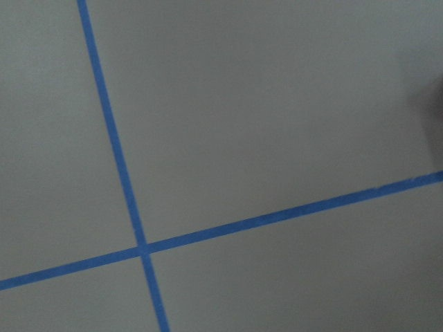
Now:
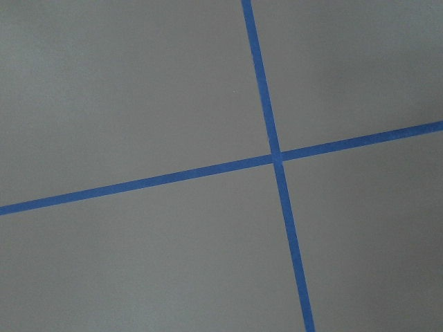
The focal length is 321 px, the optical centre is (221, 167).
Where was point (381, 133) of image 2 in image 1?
[246, 220]
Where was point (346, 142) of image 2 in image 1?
[212, 231]
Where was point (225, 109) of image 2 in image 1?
[90, 201]
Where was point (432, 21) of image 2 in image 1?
[290, 103]
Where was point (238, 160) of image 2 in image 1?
[105, 253]
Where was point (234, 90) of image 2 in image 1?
[99, 181]
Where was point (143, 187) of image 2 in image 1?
[11, 285]
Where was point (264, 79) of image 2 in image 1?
[128, 169]
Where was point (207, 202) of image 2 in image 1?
[75, 300]
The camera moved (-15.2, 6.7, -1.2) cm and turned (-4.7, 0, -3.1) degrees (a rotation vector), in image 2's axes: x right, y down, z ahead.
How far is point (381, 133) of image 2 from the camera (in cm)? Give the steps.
In image 1: (246, 220)
Lens distortion: small
With the camera's turn undone = (246, 220) rotated by (4.7, 0, 3.1) degrees = (244, 195)
Shift in x = 244 − 381 = -137 px
Pixels from centre = 244 − 221 = 23 px
Depth = (focal length × move right − pixels from centre × move ahead) ÷ shift = (321 × (-15.2) − 23 × (-1.2)) ÷ (-137) = (-4879.2 − (-27.6)) ÷ (-137) = -4851.6 ÷ (-137) = 35.4 cm
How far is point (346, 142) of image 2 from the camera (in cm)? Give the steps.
In image 1: (212, 231)
Lens distortion: small
With the camera's turn undone = (212, 231) rotated by (4.7, 0, 3.1) degrees = (209, 203)
Shift in x = 209 − 346 = -137 px
Pixels from centre = 209 − 221 = -12 px
Depth = (focal length × move right − pixels from centre × move ahead) ÷ shift = (321 × (-15.2) − (-12) × (-1.2)) ÷ (-137) = (-4879.2 − 14.4) ÷ (-137) = -4893.6 ÷ (-137) = 35.7 cm
